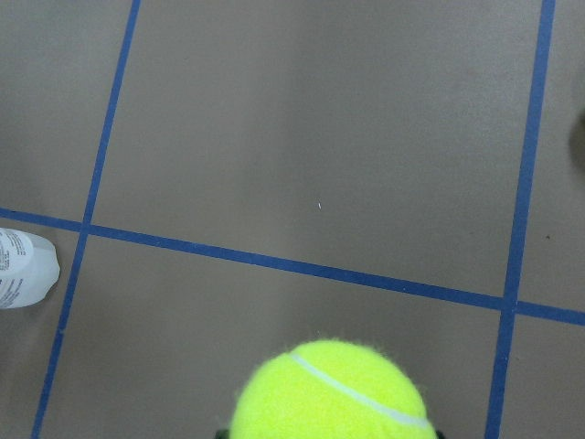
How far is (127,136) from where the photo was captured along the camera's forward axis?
1.415 ft

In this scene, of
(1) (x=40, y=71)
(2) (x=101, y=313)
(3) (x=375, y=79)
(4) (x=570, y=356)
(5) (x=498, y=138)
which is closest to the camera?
(4) (x=570, y=356)

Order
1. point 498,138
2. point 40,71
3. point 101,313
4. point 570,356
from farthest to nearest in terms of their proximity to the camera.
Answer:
point 40,71
point 101,313
point 498,138
point 570,356

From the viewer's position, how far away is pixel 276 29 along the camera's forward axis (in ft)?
1.341

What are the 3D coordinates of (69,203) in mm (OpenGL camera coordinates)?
(-231, 15, -436)

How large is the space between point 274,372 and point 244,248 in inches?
8.68

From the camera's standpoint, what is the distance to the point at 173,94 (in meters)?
0.426

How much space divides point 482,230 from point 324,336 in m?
0.155

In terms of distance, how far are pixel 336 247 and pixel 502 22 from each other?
0.784 feet

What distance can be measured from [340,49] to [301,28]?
4.6 cm

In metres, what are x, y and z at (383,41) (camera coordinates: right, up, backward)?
(0.082, 0.160, -0.382)

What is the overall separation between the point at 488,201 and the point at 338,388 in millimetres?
245

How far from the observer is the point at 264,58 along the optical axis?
0.407 metres

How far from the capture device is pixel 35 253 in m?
0.389

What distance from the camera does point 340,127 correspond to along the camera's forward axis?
380 mm

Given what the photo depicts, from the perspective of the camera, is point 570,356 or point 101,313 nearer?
point 570,356

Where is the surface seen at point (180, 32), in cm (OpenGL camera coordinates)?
(-11.6, 19.1, -43.5)

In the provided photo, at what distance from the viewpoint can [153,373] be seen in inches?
15.26

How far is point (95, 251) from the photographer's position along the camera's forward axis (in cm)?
42.1

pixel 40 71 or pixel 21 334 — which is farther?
pixel 40 71

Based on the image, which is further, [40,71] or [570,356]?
[40,71]

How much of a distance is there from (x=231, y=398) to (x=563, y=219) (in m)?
0.309

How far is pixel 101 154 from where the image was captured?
1.430 ft
